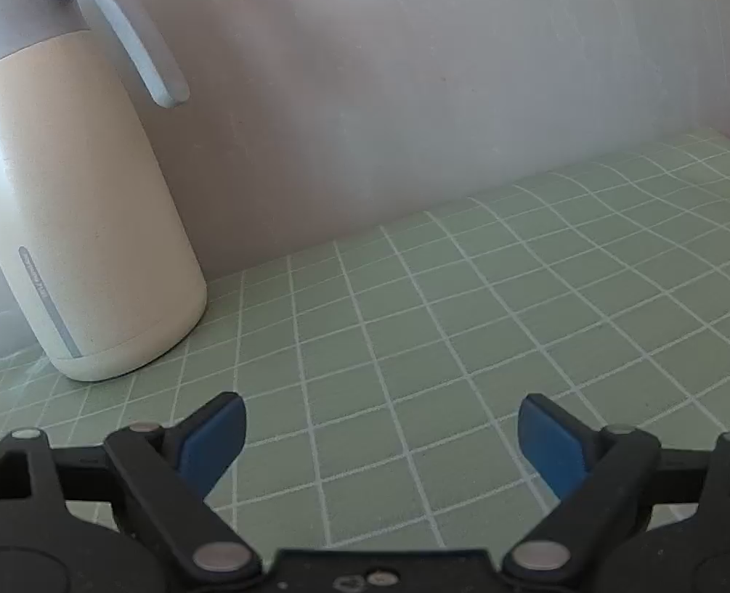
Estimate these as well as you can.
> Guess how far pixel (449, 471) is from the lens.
192 millimetres
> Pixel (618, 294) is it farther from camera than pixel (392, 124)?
nope
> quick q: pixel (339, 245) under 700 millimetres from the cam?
yep
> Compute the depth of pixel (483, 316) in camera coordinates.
271 millimetres
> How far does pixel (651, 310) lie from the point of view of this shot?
234 millimetres
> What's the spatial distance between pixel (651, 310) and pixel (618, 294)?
22 millimetres
